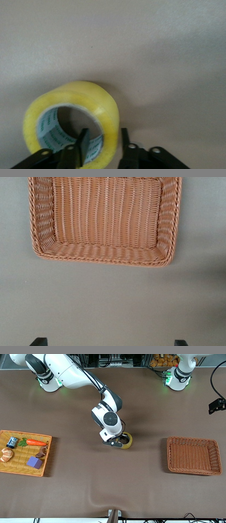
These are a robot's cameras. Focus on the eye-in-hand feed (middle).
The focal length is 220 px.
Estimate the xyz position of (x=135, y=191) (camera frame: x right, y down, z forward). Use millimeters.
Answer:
(55, -175, 541)

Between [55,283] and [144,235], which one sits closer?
[144,235]

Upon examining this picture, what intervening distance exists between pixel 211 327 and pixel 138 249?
1.040 ft

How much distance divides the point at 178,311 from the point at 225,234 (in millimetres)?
249

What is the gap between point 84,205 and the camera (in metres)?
0.56

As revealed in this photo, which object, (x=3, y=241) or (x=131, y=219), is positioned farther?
(x=3, y=241)

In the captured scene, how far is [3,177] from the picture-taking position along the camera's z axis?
22.32 inches

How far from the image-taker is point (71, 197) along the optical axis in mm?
559

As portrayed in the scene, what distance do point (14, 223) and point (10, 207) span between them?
0.141 feet

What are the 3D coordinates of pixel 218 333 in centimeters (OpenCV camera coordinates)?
(31.1, 21.1, 60.4)

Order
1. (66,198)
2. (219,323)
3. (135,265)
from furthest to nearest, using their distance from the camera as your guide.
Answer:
(219,323), (66,198), (135,265)

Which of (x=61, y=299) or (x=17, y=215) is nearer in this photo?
(x=17, y=215)

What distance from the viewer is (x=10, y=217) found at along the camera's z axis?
58.7 centimetres

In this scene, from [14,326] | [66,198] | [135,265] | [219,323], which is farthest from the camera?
[14,326]

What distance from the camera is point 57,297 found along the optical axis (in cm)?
62.3

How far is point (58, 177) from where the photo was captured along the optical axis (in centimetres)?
55.0

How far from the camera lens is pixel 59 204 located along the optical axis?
56.6cm

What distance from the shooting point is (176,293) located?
0.59 meters

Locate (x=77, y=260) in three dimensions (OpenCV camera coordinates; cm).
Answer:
(-8.7, -0.2, 53.5)

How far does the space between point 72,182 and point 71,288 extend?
28.1 cm

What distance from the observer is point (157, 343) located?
627mm

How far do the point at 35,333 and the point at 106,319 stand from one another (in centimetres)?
22.1
